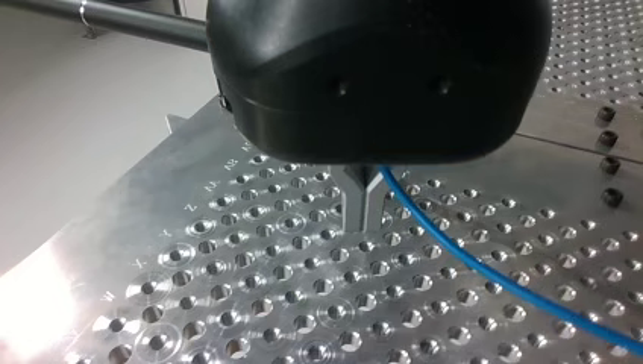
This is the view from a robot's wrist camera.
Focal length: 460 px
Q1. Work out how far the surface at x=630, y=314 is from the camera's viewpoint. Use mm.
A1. 200

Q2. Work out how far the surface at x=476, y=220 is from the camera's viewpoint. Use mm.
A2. 240

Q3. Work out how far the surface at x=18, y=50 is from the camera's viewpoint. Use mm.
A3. 1872

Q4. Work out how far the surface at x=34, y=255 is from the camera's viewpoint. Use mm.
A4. 217

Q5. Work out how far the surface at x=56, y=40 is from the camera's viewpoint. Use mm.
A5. 1950

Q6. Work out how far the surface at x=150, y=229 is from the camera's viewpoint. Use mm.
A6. 230

